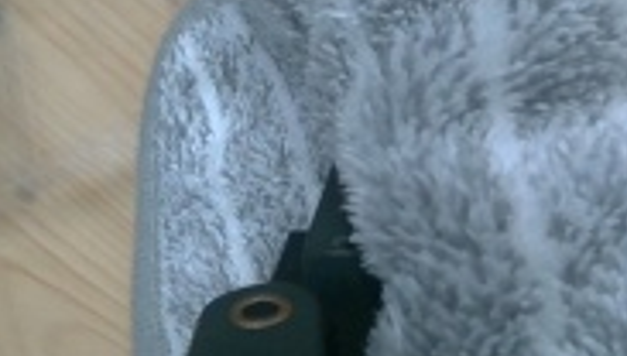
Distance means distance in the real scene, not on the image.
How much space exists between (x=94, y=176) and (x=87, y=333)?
48 mm

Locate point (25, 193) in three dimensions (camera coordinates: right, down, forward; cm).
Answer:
(-8.4, 0.4, 24.2)

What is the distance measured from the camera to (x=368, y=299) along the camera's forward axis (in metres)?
0.08

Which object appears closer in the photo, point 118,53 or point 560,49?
point 560,49

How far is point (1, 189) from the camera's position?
0.24 metres

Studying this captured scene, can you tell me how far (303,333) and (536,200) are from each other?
0.083 ft

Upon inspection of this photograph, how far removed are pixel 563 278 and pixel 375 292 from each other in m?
0.02

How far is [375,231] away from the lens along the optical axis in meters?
0.08

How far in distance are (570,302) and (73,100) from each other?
0.21 metres

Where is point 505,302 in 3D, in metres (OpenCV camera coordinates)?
(0.018, 0.012, 0.069)

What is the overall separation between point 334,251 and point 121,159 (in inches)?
6.67

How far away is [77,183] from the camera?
239 millimetres

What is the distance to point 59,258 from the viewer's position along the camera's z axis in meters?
0.23

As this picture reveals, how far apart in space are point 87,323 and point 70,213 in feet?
0.11

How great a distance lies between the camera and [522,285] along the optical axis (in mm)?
69

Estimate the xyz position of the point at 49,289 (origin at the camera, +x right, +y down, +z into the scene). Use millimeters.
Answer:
(-72, 31, 226)

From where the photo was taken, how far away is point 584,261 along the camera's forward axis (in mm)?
68

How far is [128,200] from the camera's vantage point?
23.2 centimetres

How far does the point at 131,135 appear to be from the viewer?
0.24 meters
